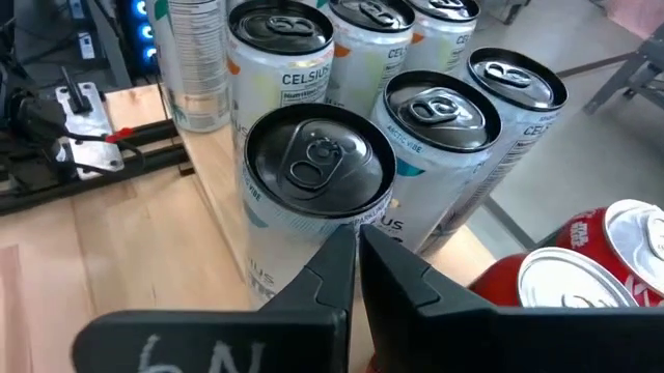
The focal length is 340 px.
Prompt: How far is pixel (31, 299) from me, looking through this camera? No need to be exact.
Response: 34 centimetres

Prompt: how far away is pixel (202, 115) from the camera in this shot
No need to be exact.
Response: 31 centimetres

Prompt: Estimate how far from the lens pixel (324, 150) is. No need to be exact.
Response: 12 centimetres

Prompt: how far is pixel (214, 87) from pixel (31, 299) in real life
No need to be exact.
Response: 29 centimetres

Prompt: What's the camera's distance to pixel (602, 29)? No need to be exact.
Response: 332 centimetres

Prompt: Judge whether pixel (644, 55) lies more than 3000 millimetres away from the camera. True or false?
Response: false

